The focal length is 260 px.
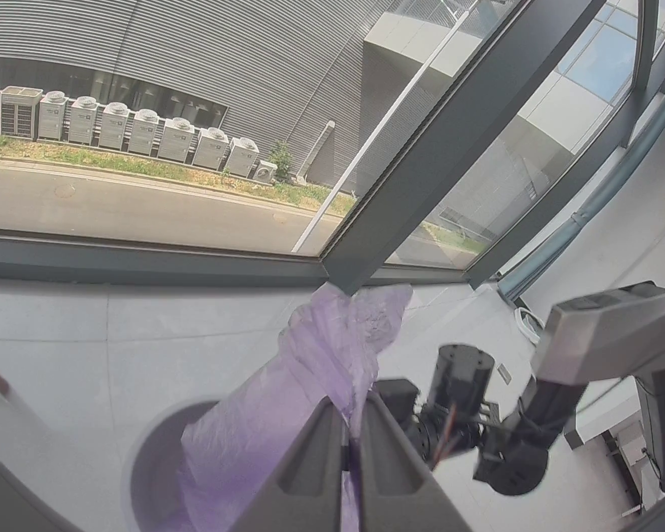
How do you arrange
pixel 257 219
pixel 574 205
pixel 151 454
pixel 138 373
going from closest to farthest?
pixel 151 454 < pixel 138 373 < pixel 257 219 < pixel 574 205

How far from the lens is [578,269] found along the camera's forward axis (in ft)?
6.35

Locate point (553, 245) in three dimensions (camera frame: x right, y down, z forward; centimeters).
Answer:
(198.6, -17.1, 189.1)

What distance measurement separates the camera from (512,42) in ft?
1.40

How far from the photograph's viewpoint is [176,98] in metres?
0.37

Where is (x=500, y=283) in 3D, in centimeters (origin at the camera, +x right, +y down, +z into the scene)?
(158.8, 17.8, 220.0)

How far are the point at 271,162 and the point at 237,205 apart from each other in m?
0.14

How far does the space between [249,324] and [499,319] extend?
1.91 metres

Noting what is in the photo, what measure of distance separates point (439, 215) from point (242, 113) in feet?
2.91

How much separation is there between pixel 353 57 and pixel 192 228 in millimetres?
531

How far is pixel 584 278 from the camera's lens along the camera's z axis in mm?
1895

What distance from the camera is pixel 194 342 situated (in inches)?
20.52

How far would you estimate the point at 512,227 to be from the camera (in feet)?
5.18

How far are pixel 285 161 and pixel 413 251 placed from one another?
2.659 ft

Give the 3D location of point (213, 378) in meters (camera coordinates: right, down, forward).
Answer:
(-0.246, 0.234, 0.494)

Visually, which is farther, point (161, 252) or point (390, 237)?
point (390, 237)

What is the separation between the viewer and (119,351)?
41.1cm

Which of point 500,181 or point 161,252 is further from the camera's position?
point 500,181

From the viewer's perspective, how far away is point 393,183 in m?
0.69

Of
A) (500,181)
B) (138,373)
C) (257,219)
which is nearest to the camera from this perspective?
(138,373)

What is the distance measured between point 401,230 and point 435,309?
2.396 feet

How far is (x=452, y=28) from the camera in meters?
0.43

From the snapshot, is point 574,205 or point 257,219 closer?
point 257,219
